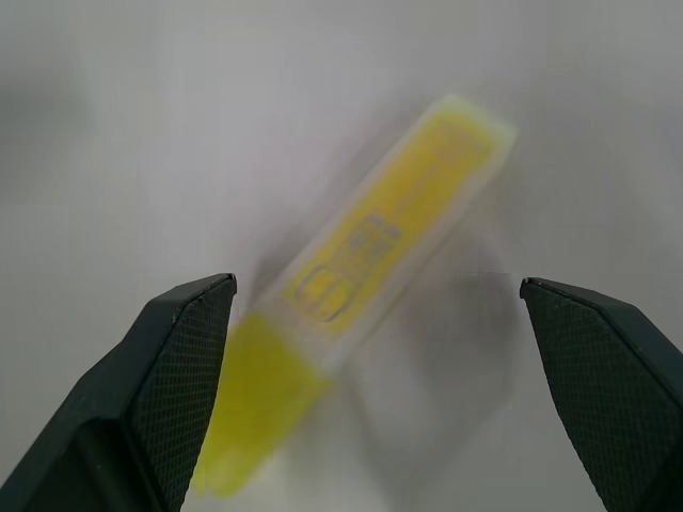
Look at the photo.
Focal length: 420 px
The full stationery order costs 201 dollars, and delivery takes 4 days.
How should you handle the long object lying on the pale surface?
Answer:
Gently, across its narrow width
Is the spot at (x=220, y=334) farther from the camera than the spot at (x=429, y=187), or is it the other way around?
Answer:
The spot at (x=429, y=187).
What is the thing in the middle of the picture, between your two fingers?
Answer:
It is a blurry yellow and white object that looks like a highlighter.
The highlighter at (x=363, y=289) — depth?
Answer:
Approx. 0.102 m.
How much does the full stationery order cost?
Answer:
201 dollars
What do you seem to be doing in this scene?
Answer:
Reaching to pick up an item
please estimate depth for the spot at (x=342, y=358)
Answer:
Approx. 0.102 m.
